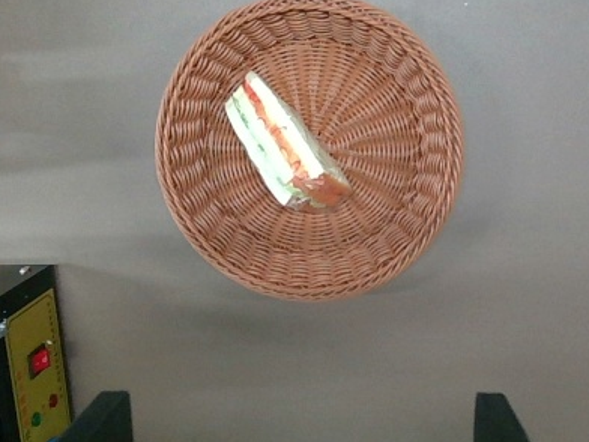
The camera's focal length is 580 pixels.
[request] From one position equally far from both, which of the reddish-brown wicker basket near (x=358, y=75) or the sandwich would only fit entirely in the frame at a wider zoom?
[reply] the reddish-brown wicker basket
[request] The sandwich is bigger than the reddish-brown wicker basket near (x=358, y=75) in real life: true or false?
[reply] false
